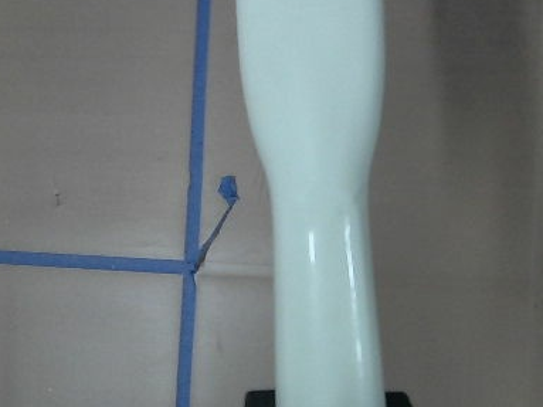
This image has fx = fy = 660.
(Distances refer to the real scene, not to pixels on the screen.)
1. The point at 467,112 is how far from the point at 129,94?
24.1 cm
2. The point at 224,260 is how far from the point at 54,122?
16.2 cm
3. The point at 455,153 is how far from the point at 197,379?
24.1 cm
